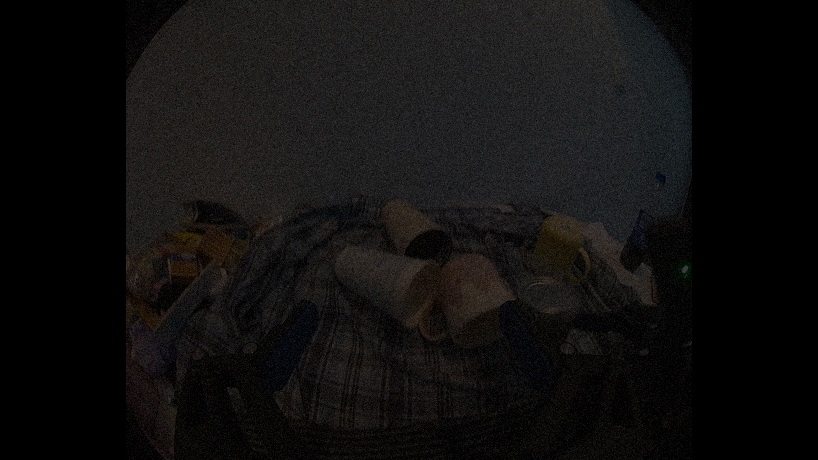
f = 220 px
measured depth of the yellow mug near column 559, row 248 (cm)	28.4
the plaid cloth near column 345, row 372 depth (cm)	21.1
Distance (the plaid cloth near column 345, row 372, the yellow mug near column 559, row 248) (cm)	35.0
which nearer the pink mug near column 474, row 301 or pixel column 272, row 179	pink mug near column 474, row 301
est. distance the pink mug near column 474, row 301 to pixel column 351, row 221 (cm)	33.6
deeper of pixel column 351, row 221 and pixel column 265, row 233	pixel column 351, row 221
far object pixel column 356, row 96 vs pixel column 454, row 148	pixel column 454, row 148
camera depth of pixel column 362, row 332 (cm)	23.7
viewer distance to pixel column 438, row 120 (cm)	43.3
